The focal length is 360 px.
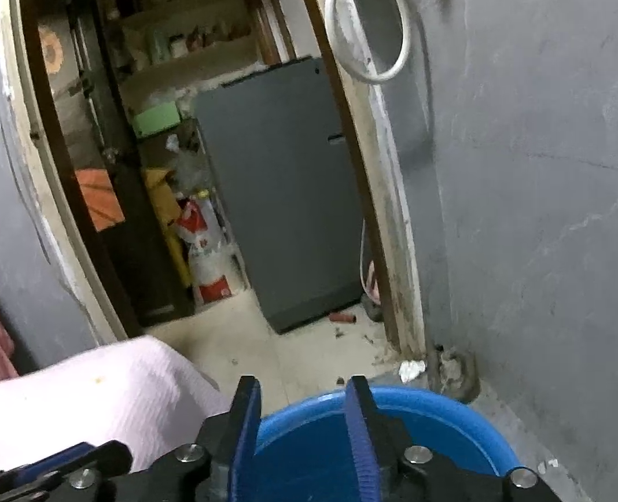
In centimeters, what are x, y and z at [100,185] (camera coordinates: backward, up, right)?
(-134.5, 31.1, -89.6)

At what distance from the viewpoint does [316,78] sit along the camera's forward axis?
103.9 cm

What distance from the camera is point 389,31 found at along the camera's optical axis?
64.2cm

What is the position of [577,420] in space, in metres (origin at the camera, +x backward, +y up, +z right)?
(-0.444, -0.281, 0.487)

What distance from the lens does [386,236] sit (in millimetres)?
835

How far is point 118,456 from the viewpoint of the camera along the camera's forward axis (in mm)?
132

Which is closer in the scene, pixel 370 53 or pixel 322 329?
pixel 370 53

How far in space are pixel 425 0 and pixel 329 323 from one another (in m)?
1.039

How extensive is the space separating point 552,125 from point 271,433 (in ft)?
1.735

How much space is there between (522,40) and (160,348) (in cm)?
62.1

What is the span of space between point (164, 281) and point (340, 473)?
1.396 m

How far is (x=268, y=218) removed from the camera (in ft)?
3.604

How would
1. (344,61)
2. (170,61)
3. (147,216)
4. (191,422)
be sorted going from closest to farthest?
(191,422), (344,61), (147,216), (170,61)

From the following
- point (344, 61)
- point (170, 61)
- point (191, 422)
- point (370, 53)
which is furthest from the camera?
point (170, 61)

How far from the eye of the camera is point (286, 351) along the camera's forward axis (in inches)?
45.55

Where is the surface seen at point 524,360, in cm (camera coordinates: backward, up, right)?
(-60.3, -20.8, 44.2)

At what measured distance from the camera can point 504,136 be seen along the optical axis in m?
0.506

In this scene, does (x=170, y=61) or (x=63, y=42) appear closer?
(x=63, y=42)

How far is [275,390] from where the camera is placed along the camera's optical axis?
99.2 cm

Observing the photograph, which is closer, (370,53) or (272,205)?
(370,53)

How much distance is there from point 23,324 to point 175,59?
161.6 cm

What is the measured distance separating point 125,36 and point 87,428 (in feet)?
6.882

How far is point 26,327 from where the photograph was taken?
643mm
